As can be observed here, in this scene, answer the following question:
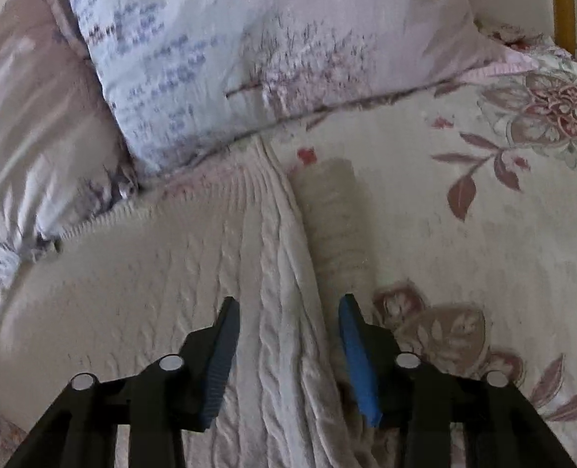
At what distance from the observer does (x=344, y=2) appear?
19.2 centimetres

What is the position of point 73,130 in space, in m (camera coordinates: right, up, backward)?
(-0.248, 0.117, -0.276)

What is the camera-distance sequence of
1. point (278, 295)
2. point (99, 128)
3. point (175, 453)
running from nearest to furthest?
point (175, 453), point (278, 295), point (99, 128)

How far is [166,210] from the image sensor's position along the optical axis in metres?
0.271

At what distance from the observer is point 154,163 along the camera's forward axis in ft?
1.018

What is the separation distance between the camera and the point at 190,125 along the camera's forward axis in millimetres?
277

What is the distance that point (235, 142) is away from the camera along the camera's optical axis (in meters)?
0.316

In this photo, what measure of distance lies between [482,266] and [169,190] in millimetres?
284

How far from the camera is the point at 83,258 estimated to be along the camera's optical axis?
0.287 meters

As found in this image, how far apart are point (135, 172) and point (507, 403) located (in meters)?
0.383

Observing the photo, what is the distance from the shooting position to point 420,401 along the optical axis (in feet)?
0.209

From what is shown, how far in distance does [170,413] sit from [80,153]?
33.3 centimetres

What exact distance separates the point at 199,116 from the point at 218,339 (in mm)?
235

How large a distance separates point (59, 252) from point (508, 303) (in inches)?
18.04

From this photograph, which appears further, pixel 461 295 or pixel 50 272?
pixel 50 272

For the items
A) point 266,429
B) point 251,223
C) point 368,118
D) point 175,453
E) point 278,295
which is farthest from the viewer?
point 368,118

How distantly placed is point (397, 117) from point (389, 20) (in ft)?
0.289

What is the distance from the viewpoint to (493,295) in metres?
0.131

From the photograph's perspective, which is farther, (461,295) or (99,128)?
(99,128)

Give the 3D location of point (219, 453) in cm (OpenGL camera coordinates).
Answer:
(-3.5, -11.2, -12.5)

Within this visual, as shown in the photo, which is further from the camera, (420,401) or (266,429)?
(266,429)

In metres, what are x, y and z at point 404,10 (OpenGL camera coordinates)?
(0.097, 0.185, -0.192)

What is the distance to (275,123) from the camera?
1.007ft
